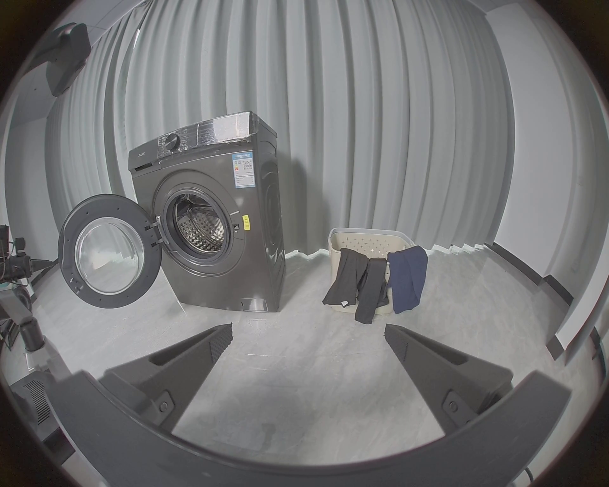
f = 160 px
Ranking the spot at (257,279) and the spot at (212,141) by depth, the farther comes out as the spot at (257,279).
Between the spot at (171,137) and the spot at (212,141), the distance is 172 mm.
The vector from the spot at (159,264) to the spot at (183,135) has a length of 542 mm.
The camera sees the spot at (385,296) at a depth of 626 mm.
